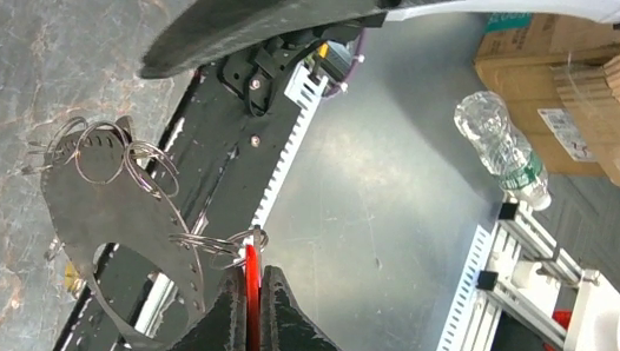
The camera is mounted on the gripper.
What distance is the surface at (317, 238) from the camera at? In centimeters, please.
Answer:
55.6 centimeters.
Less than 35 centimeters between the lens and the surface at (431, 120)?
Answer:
No.
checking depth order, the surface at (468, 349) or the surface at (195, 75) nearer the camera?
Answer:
The surface at (195, 75).
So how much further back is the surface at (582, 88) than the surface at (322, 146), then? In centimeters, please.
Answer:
9.4 centimeters.
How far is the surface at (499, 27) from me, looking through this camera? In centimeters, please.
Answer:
74.9 centimeters.
